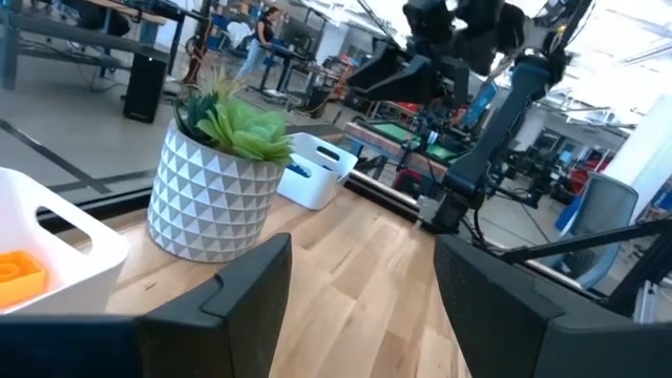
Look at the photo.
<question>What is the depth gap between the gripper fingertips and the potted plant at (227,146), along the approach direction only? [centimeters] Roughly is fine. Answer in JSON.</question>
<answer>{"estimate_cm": 23}</answer>
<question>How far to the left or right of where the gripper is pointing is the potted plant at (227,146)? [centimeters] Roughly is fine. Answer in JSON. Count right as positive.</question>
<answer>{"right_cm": -12}</answer>
